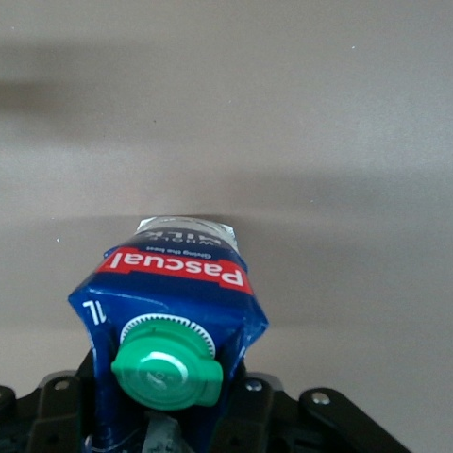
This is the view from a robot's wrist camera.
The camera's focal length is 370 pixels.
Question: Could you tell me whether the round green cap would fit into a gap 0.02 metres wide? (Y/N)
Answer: N

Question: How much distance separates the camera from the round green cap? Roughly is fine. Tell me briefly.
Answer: Somewhere near 0.11 metres.

